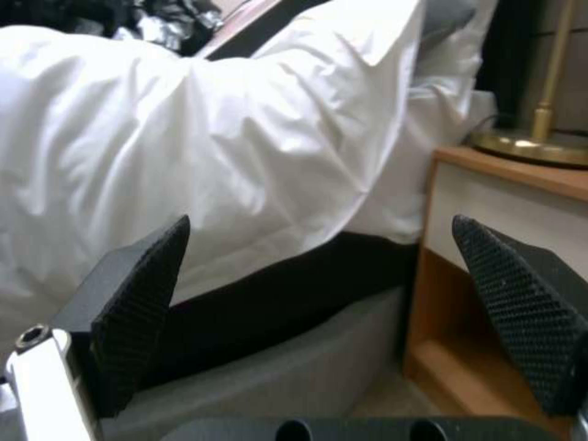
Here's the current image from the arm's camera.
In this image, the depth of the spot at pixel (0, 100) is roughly 27.0 centimeters.
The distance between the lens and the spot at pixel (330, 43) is 37.7 centimeters.
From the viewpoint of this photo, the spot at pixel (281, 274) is 49.5 centimeters away.
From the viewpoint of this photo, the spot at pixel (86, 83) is 29.3 centimeters away.
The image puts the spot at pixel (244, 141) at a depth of 34.5 centimeters.
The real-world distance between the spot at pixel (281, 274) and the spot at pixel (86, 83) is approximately 32.4 centimeters.
